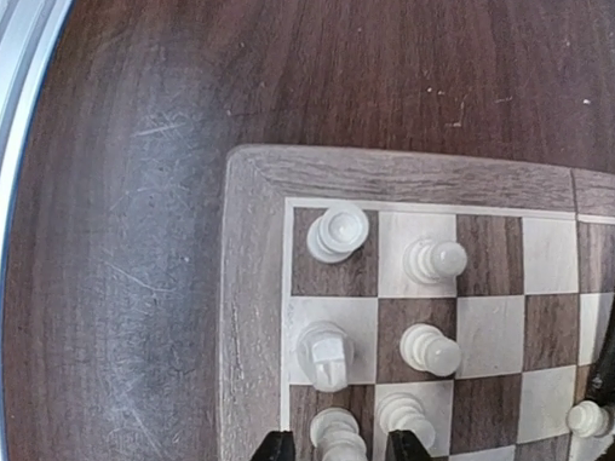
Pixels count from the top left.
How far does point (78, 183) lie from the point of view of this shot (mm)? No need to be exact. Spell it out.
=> One hundred sixty-two millimetres
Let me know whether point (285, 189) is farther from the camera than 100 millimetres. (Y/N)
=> Y
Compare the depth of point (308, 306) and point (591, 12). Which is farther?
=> Point (591, 12)
